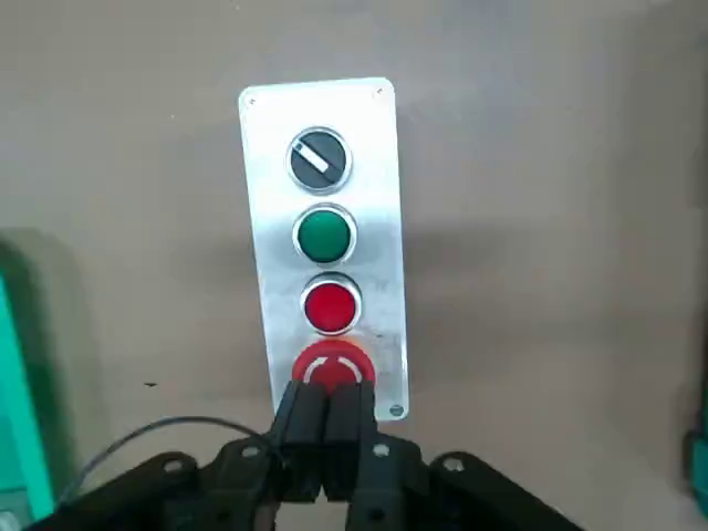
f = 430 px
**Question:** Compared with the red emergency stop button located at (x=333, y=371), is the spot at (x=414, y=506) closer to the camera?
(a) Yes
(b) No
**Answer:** a

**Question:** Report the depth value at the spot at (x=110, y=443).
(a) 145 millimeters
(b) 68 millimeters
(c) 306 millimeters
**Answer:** c

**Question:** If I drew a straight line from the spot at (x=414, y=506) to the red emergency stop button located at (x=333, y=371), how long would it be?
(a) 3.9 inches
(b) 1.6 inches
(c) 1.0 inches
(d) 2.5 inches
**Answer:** a

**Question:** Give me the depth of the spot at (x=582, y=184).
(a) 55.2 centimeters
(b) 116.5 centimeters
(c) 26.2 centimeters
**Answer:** c

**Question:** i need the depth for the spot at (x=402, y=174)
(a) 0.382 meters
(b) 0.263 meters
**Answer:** b

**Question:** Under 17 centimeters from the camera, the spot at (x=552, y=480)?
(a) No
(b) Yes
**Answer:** a

